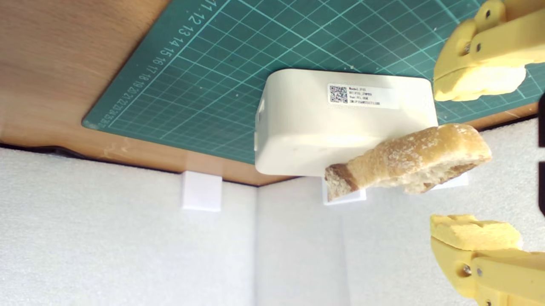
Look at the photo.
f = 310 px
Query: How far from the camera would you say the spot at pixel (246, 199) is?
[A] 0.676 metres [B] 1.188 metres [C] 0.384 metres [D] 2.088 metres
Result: A
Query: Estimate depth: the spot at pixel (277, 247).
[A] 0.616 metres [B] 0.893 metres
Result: A
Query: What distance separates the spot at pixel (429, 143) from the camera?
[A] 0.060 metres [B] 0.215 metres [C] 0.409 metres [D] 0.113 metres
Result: B
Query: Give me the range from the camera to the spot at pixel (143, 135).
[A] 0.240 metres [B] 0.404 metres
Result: B
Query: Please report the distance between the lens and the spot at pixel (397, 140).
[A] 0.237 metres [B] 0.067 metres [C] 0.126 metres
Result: A
